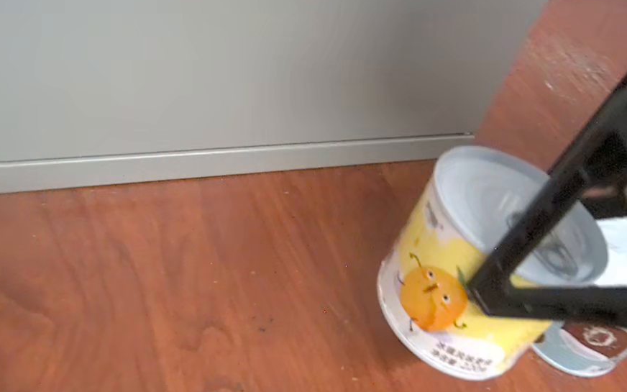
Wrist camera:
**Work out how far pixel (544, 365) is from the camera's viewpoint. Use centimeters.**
28.8

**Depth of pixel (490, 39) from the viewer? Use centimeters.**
33.5

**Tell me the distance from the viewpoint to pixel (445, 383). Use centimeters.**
26.6

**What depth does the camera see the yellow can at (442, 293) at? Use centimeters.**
19.0

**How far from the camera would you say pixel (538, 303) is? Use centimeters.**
16.2

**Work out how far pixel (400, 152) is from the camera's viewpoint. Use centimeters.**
38.1

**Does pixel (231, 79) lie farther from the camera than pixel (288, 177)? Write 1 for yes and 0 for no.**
0

